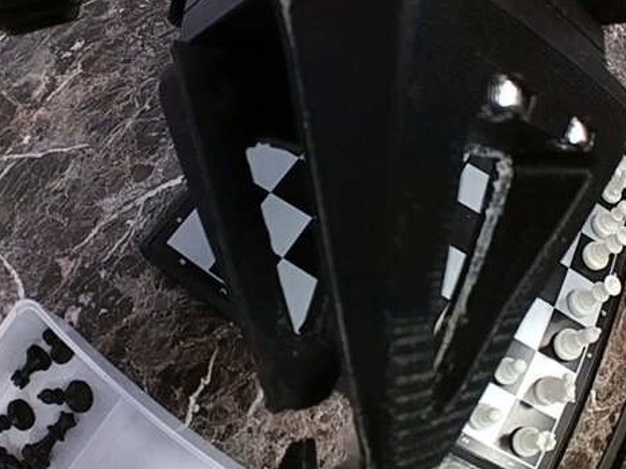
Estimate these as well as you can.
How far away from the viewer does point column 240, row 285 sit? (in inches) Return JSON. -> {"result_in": 3.7}
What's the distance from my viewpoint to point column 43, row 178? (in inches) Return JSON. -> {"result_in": 12.2}
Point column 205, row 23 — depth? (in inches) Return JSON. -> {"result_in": 2.9}
